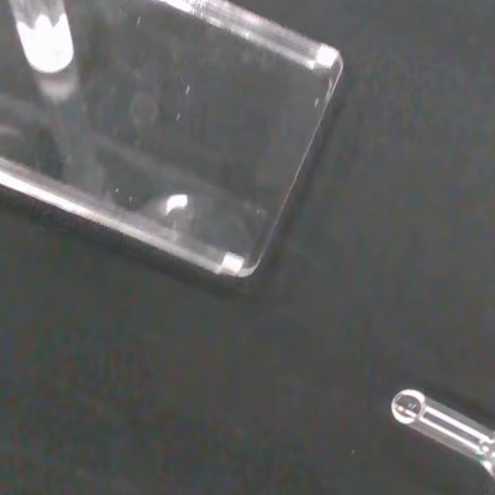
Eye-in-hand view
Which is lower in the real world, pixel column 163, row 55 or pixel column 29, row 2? Pixel column 163, row 55
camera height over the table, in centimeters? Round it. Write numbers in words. Thirty centimetres
